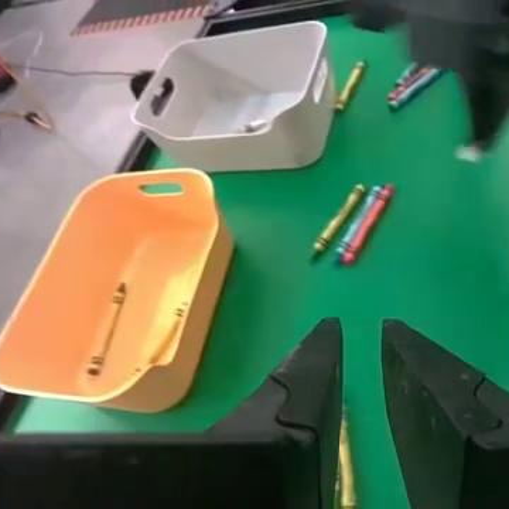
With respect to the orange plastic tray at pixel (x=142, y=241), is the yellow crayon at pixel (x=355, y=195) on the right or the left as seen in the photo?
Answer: Right
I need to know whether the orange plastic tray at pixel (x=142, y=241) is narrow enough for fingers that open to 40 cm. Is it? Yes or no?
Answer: Yes
